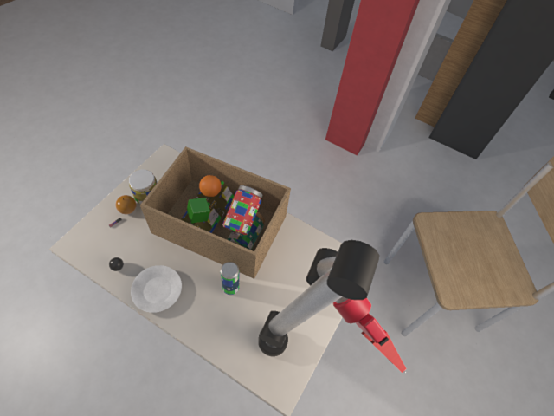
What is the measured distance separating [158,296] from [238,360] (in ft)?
1.006

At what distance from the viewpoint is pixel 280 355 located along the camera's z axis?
1.118 m

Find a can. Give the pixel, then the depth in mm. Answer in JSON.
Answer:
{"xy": [229, 277], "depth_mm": 1094}

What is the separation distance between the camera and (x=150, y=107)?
2598mm

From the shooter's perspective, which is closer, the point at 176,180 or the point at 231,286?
the point at 231,286

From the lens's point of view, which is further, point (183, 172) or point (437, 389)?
point (437, 389)

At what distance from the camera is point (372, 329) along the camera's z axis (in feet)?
2.596

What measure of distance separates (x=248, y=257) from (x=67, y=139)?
6.023ft

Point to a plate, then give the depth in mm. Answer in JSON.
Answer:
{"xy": [156, 289], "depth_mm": 1193}

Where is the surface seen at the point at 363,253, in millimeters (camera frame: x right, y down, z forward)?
(132, 70, 597)

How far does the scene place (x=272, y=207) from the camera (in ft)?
4.428

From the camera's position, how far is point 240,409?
1669 mm

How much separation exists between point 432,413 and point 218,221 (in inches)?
51.11

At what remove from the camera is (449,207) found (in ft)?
7.650

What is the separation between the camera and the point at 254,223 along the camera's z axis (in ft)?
4.113

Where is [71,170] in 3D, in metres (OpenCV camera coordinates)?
(-1.201, -0.220, 2.278)

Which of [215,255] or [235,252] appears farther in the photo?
[215,255]

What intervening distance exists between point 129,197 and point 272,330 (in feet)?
2.218

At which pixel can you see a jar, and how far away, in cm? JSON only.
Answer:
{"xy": [242, 210], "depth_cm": 115.8}

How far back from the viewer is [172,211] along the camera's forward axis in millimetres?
1347
